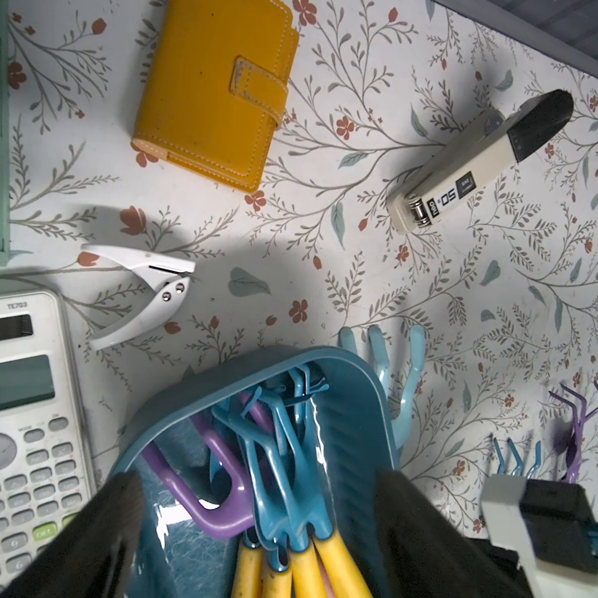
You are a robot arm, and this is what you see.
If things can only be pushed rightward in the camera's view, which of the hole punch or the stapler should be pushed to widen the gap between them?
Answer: the stapler
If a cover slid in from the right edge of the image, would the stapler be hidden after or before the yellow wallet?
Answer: before
